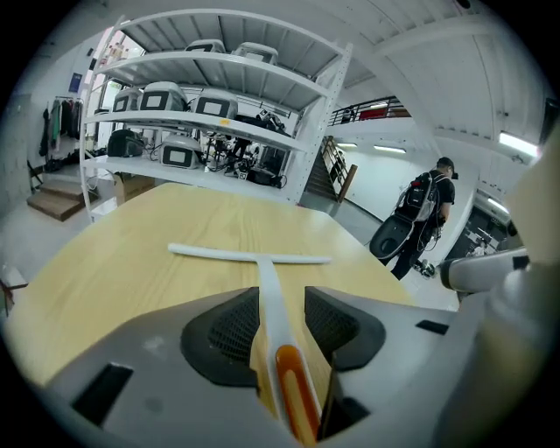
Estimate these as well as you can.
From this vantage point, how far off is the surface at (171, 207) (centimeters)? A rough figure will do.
roughly 23 centimeters
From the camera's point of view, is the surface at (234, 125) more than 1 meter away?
no
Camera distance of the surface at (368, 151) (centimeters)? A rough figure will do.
roughly 419 centimeters
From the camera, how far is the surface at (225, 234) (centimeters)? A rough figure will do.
roughly 22 centimeters
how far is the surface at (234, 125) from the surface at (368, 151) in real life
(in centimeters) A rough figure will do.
roughly 544 centimeters
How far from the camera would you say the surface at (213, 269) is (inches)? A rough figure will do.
roughly 6 inches
